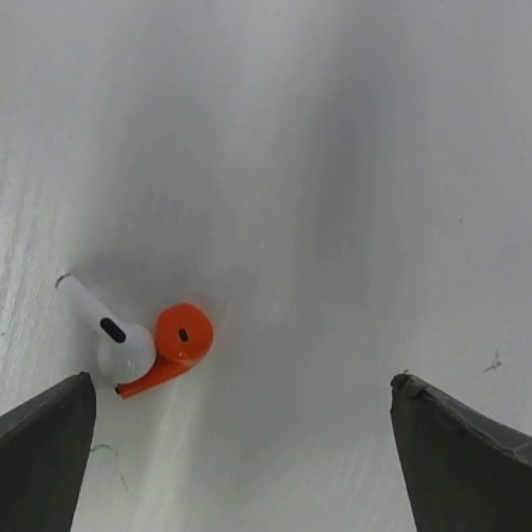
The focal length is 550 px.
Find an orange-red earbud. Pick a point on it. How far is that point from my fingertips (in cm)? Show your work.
Where the fingertips would meet: pixel (242, 385), depth ≈ 14.9 cm
Orange-red earbud: pixel (184, 331), depth ≈ 14.6 cm
Forward = object depth − fingertip depth = 14.6 − 14.9 = -0.3 cm
Right of the fingertips ≈ -1.5 cm
Down from the fingertips ≈ -1.5 cm
Distance = √(forward² + right² + down²) = √((-0.3)² + (-1.5)² + (-1.5)²) = 2.1 cm
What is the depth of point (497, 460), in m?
0.088
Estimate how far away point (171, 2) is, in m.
0.137
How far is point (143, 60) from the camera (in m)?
0.139
